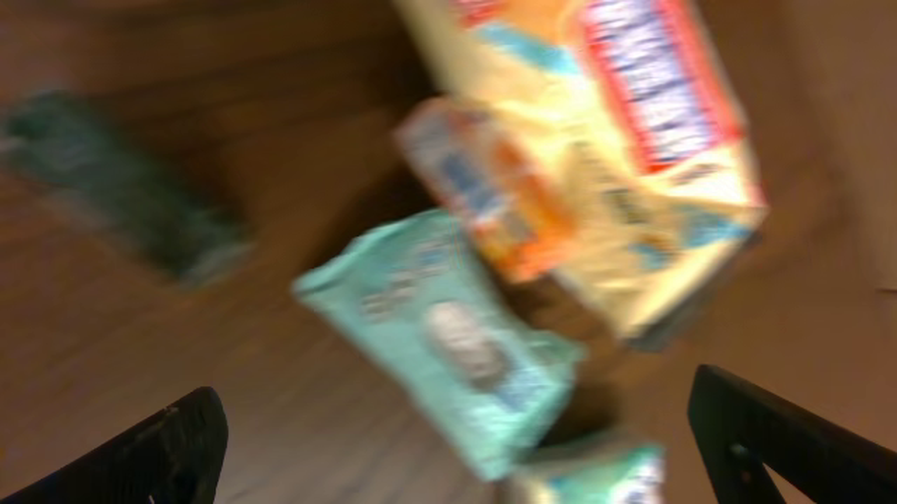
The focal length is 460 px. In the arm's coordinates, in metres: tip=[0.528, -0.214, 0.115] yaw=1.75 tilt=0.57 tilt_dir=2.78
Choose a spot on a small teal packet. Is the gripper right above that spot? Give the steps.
Small teal packet: pixel (402, 293)
Going straight down, the gripper lands at: (368, 343)
Error right in the picture ≈ 0.012 m
Error up in the picture ≈ 0.022 m
Picture right, in the arm's axes = (cos(yaw), sin(yaw)) = (cos(1.75), sin(1.75)) = (-0.178, 0.984)
Picture up, in the arm's axes = (-sin(yaw), cos(yaw)) = (-0.984, -0.178)
Move = error right × picture right + error up × picture up = 0.012 × (-0.178, 0.984) + 0.022 × (-0.984, -0.178) = (-0.024, 0.008) m
New position = tip + move = (0.528, -0.214) + (-0.024, 0.008) = (0.504, -0.206) m
Length of the move = √((-0.024)² + 0.008²) = 0.025 m
Lined up (within 0.02 m)? 0.025 ≥ 0.02, so no
